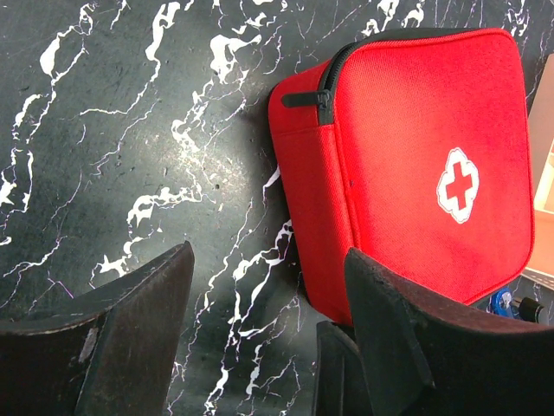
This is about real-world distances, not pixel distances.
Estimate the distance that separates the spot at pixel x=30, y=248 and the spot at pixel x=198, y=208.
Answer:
approx. 12.8cm
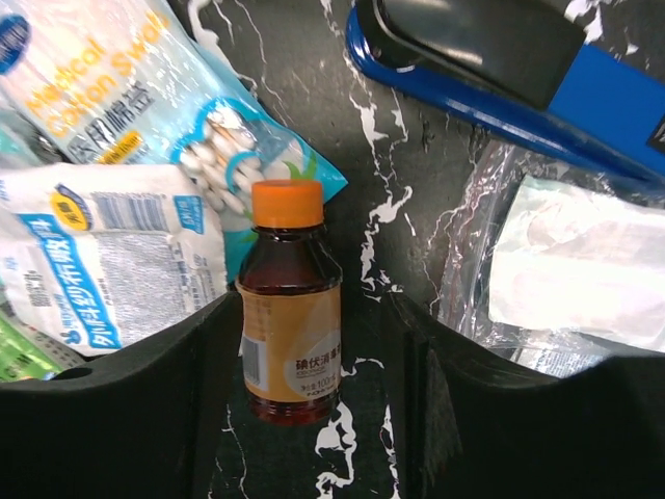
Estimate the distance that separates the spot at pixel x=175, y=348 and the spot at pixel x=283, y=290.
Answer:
approx. 6.7cm
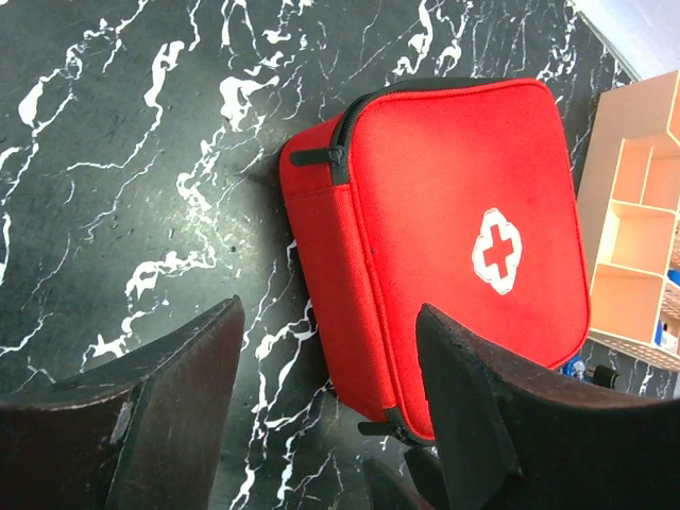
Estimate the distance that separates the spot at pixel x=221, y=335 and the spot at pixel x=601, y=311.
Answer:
approx. 54.5cm
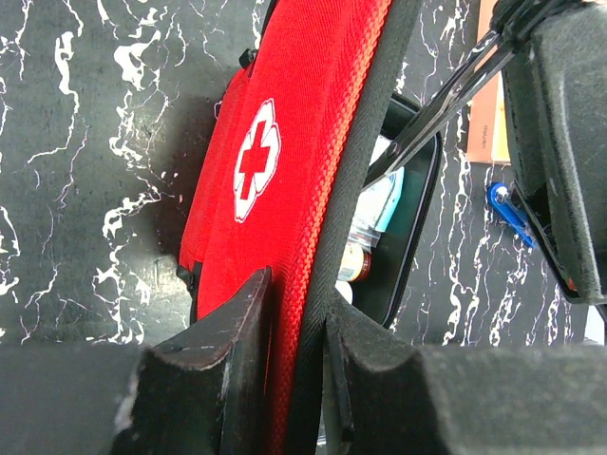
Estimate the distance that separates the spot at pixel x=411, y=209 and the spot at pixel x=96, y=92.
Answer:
approx. 33.4cm
